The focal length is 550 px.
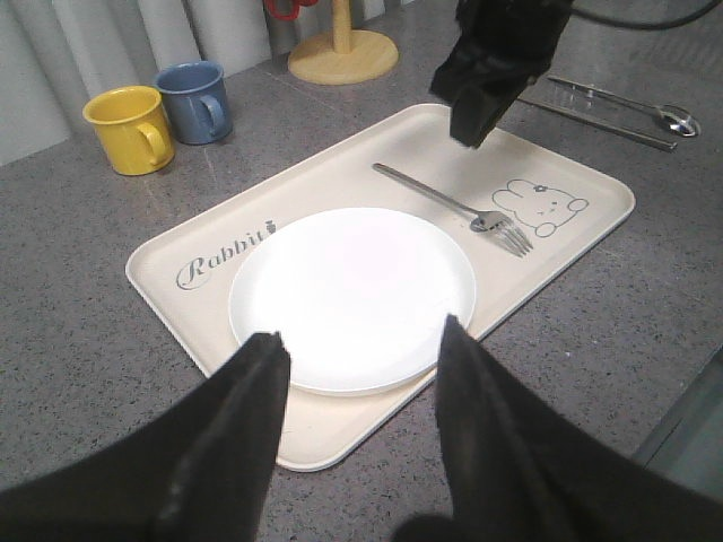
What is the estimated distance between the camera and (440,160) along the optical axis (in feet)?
1.832

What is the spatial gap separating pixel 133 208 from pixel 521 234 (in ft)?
1.196

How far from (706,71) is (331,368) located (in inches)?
23.00

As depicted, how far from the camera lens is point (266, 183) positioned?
0.534 meters

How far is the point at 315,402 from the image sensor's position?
0.363 m

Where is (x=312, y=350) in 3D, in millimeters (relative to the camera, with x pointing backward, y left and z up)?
(-390, 35, -74)

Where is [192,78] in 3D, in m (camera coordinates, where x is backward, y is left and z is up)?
(-0.619, 0.189, 0.186)

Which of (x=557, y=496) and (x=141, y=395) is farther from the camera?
(x=141, y=395)

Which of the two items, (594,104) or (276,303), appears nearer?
(276,303)

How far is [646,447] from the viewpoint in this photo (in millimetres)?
334

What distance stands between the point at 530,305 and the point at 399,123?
0.281m

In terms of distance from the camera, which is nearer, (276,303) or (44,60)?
(276,303)

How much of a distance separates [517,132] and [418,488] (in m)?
0.398

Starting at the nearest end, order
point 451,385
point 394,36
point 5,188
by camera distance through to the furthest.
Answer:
point 451,385 < point 5,188 < point 394,36

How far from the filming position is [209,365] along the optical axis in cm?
38.7

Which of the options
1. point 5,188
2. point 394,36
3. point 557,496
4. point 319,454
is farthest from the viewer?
point 394,36

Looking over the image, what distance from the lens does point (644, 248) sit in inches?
17.63

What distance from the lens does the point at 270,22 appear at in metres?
0.758

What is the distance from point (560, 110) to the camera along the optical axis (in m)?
0.613

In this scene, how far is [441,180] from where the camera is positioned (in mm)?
535

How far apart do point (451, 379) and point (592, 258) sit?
0.367 metres

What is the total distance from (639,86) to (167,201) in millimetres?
536

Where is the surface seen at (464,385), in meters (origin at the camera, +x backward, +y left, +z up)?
(-0.107, -0.020, -0.027)
